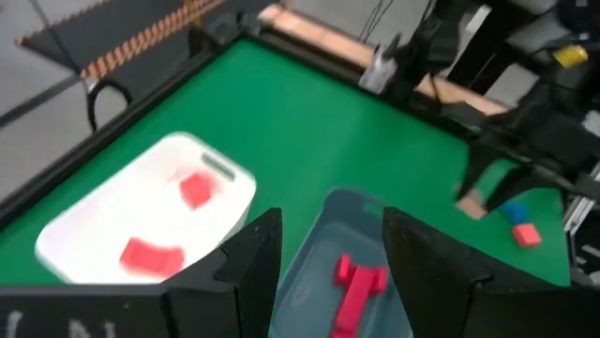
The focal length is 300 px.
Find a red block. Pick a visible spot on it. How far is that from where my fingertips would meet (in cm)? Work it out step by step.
Where the fingertips would meet: pixel (330, 225), depth ≈ 11.0 cm
Red block: pixel (526, 234), depth ≈ 47.7 cm
Forward = object depth - fingertip depth = 47.7 - 11.0 = 36.7 cm
Right of the fingertips ≈ 34.6 cm
Down from the fingertips ≈ 8.0 cm
Distance = √(forward² + right² + down²) = √(36.7² + 34.6² + 8.0²) = 51.1 cm
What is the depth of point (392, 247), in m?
0.10
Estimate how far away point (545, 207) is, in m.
0.54
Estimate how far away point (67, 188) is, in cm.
40.3
